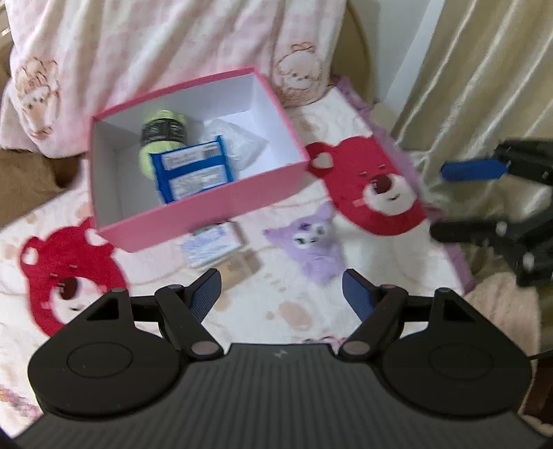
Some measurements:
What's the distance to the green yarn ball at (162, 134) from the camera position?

~345 millimetres.

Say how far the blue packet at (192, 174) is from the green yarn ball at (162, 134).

~79 millimetres.

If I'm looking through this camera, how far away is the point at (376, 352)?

~58 millimetres.

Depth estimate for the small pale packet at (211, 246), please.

~349 millimetres.

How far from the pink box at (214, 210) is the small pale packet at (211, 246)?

~53 millimetres.

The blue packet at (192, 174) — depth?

~354 millimetres.

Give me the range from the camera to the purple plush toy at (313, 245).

~349 millimetres.

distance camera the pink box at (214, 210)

~334 millimetres.

